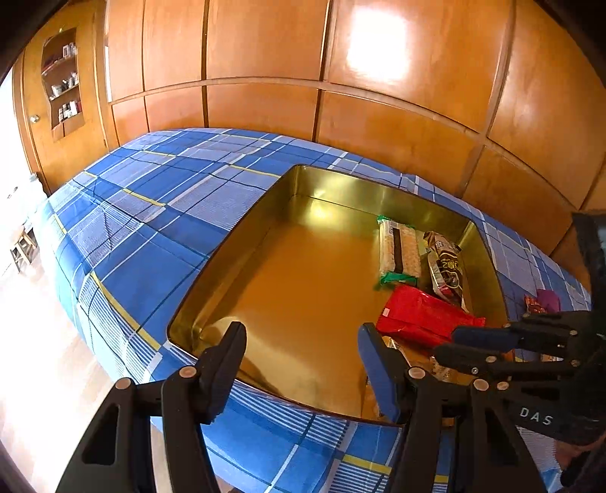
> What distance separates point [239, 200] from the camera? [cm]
33.1
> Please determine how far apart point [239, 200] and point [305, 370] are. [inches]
10.1
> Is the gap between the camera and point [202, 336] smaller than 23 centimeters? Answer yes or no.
yes
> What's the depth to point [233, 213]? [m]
0.309
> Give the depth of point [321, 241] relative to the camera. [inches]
11.0
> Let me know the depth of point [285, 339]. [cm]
19.3
